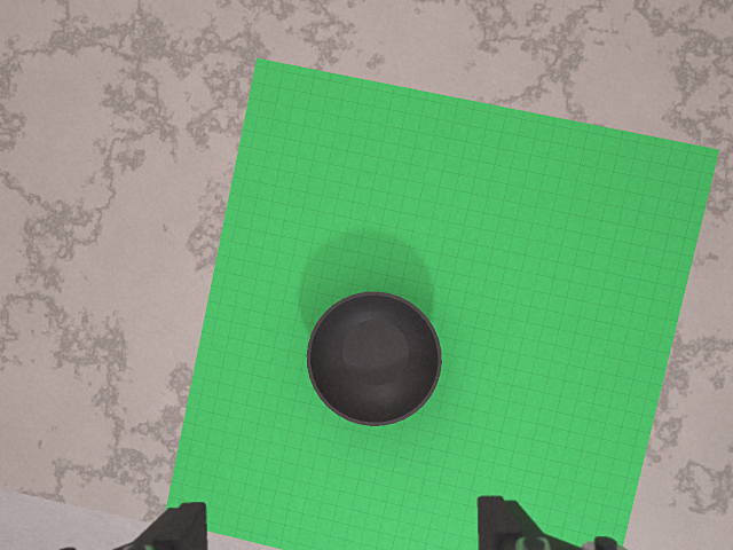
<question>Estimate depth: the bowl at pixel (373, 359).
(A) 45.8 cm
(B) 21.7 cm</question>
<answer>A</answer>
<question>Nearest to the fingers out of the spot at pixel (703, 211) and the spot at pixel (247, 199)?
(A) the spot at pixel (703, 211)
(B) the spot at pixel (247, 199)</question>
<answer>B</answer>
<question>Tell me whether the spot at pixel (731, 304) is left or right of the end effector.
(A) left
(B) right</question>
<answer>B</answer>
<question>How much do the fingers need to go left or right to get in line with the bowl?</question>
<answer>Right 0.9 cm</answer>
